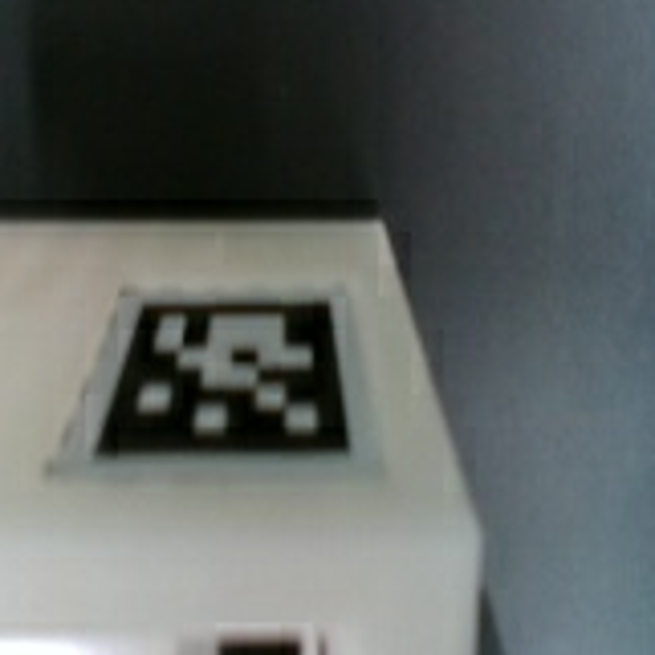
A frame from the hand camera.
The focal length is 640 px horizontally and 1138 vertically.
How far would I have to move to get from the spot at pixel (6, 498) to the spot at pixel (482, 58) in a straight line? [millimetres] Approx. 60 millimetres
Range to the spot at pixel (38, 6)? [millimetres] Approx. 75 millimetres
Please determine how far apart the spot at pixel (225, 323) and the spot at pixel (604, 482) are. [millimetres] Approx. 58 millimetres
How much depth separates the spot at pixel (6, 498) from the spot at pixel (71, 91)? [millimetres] Approx. 33 millimetres
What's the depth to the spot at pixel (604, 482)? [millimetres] Approx. 93 millimetres
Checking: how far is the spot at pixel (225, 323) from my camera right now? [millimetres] Approx. 63 millimetres
